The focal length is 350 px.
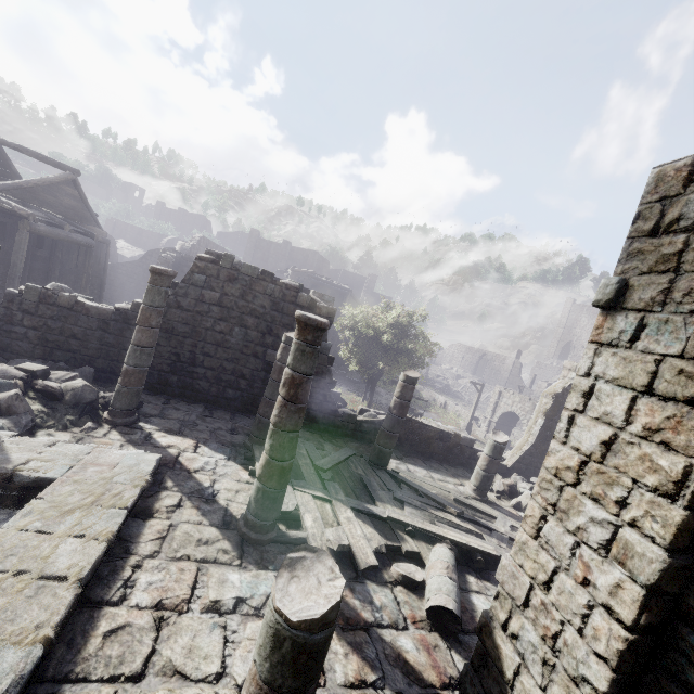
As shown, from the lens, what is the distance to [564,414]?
3699 mm

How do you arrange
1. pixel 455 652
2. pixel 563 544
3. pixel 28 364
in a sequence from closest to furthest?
1. pixel 563 544
2. pixel 455 652
3. pixel 28 364

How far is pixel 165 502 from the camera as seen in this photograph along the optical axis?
6184 millimetres

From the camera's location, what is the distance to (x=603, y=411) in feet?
10.8

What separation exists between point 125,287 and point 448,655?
3641 cm

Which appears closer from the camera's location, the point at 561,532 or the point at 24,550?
the point at 561,532

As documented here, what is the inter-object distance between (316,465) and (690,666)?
23.5 ft

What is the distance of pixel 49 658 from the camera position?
11.3ft

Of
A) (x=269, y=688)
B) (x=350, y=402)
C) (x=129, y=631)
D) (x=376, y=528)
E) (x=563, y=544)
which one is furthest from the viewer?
(x=350, y=402)

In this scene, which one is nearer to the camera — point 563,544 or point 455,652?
point 563,544

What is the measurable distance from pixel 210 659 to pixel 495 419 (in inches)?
1214

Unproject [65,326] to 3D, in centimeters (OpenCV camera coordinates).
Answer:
(-832, -59, 1026)

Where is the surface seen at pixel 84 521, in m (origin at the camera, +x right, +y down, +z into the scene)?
(-3.64, 2.41, 4.80)

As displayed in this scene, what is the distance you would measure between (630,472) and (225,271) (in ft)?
35.6

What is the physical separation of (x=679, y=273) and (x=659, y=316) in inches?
14.9

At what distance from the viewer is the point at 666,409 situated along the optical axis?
9.23 feet

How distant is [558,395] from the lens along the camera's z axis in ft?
47.2

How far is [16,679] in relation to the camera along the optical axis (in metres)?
2.97

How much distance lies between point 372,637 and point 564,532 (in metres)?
3.26

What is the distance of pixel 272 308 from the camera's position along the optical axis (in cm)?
1155

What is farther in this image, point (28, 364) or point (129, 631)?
point (28, 364)

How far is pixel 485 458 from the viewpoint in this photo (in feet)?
36.9

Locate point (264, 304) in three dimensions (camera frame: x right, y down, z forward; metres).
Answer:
(-2.74, -1.42, 11.47)
